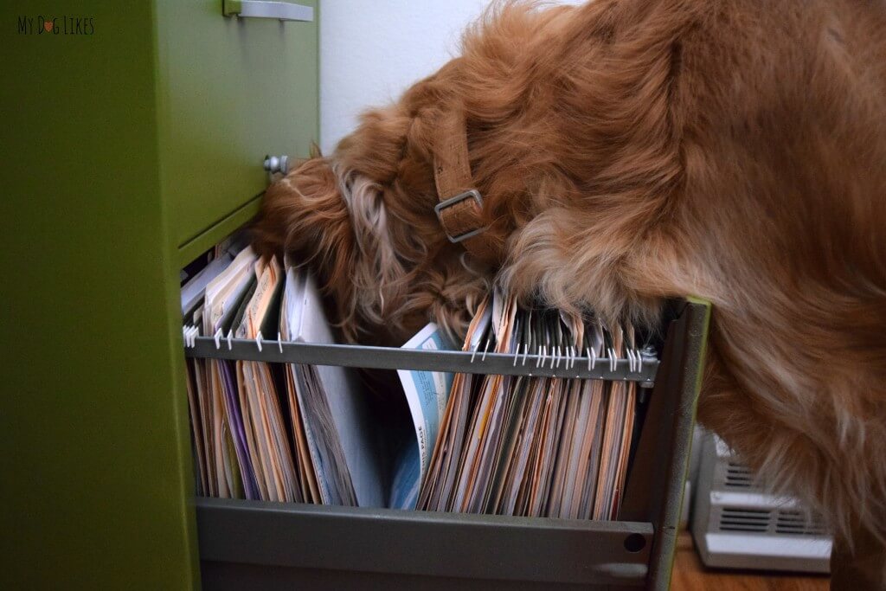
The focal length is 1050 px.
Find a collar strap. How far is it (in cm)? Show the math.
Pixel: (459, 191)
Endpoints: (443, 117), (477, 257)
Span in pixels = √((477 − 443)² + (257 − 117)²) = 144 px
Real span ≈ 15.0 cm
Distance = focal length × real span ÷ span in pixels = 1050 × 15.0 ÷ 144 = 109.4 cm
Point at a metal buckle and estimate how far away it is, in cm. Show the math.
Pixel: (456, 201)
Endpoints: (454, 242), (465, 191)
Span in pixels = √((465 − 454)² + (242 − 191)²) = 52 px
Real span ≈ 5.3 cm
Distance = focal length × real span ÷ span in pixels = 1050 × 5.3 ÷ 52 = 107.0 cm
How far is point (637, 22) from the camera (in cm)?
104.2
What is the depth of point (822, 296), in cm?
96.2
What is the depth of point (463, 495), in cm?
103.7
